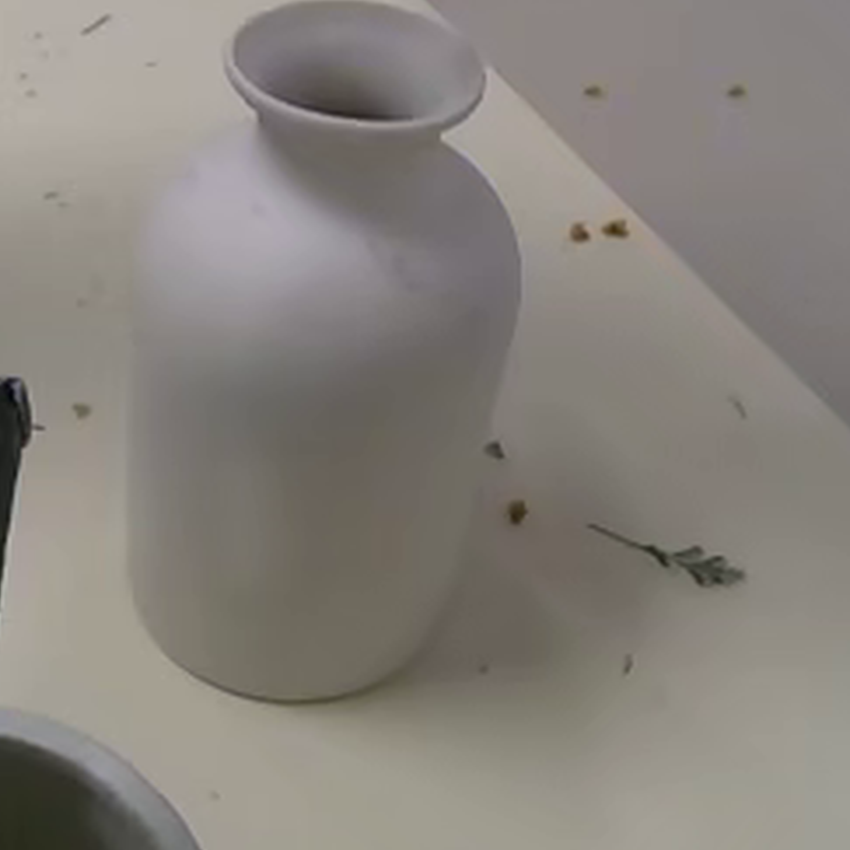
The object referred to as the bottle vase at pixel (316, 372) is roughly 144 millimeters long.
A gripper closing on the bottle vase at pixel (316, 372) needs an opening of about 71 millimeters.
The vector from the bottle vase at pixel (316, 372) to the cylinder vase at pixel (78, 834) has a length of 108 millimeters.
